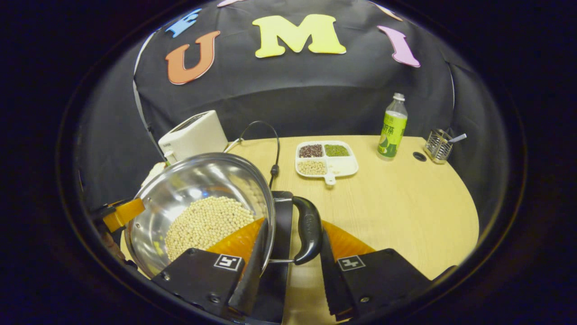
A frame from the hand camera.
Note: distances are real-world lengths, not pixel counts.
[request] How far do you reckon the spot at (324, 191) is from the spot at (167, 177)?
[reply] approx. 33.1 cm
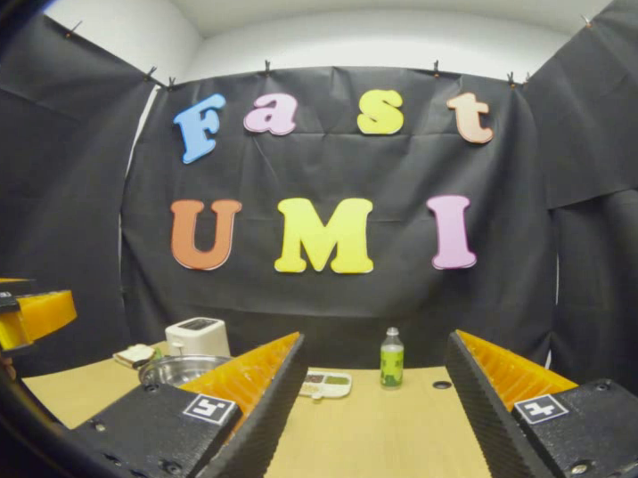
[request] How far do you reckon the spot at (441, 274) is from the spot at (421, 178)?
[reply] approx. 42.1 cm
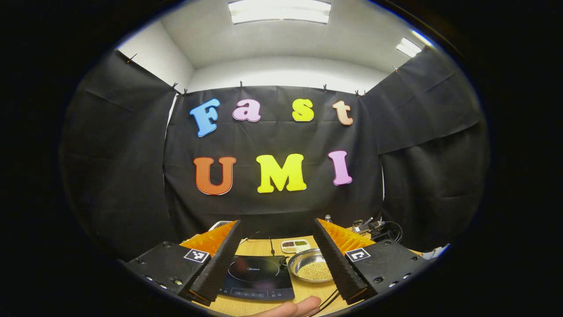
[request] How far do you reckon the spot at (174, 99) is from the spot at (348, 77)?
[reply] approx. 206.0 cm
